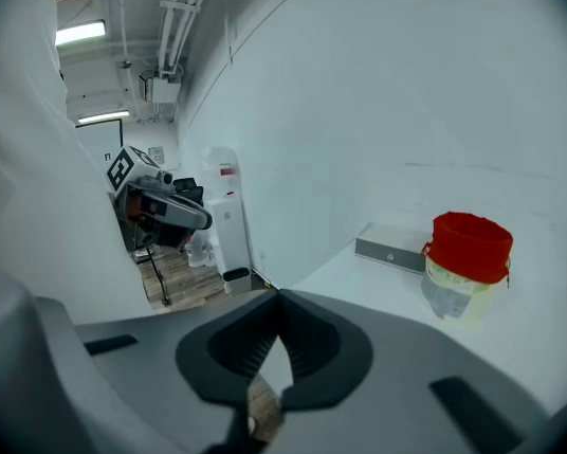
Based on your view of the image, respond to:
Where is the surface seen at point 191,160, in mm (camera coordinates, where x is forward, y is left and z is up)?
(2310, 1543, 1103)

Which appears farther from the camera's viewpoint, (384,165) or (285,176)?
(285,176)

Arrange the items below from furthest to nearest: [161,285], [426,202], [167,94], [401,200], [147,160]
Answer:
[167,94]
[161,285]
[401,200]
[426,202]
[147,160]

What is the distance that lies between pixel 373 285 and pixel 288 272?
2.619 feet

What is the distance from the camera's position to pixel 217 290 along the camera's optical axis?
1381 mm

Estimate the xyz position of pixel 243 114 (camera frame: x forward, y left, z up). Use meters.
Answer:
(1.001, 0.294, 0.832)

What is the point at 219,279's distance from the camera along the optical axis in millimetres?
1520

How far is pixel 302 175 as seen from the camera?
31.15 inches

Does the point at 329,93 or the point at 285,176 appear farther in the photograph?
the point at 285,176

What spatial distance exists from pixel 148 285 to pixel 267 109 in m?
2.034

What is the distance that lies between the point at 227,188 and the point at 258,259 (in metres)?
0.690

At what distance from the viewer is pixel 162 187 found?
218 mm

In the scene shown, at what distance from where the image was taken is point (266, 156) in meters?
0.961

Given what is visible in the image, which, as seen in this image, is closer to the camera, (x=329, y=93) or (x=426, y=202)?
(x=426, y=202)

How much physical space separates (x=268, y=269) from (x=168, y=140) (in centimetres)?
404.6

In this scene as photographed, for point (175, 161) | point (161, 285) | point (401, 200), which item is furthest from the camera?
point (175, 161)

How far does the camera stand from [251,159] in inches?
42.94

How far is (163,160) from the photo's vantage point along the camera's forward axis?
3.135 metres

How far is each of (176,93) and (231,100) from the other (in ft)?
6.234

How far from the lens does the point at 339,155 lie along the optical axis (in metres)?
0.608

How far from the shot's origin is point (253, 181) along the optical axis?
3.773 ft

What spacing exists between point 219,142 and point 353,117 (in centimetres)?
137.1

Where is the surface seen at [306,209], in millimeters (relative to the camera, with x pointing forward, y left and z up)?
(842, -122, 95)
